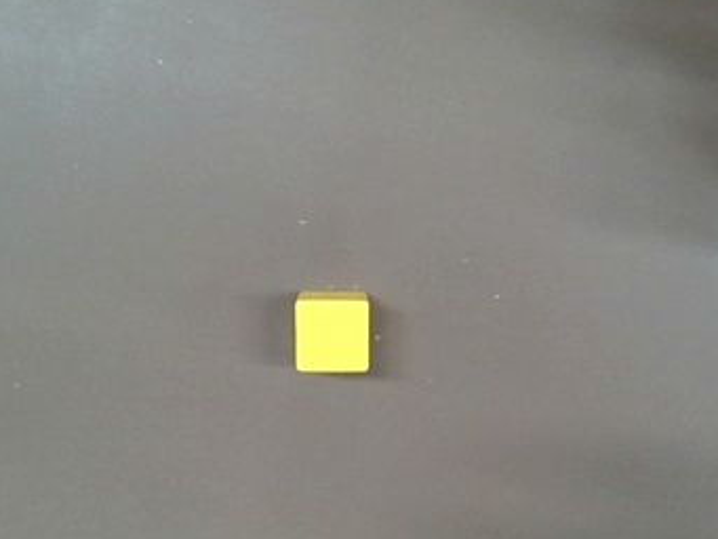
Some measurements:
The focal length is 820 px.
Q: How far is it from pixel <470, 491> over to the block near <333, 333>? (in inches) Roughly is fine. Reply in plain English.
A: 7 in
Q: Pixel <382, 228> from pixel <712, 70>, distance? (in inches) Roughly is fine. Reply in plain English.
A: Just about 10 in.
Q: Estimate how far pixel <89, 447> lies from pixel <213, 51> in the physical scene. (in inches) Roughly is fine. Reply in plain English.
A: Roughly 12 in.
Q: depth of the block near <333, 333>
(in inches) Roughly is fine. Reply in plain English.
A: Close to 22 in.
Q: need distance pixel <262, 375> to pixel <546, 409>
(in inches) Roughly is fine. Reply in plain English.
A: About 8 in, straight-line.
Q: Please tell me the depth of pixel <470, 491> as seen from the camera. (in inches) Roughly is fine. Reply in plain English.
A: I'd estimate 24 in.
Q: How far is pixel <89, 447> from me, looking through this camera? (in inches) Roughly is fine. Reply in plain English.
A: Pixel <89, 447> sits about 24 in away.
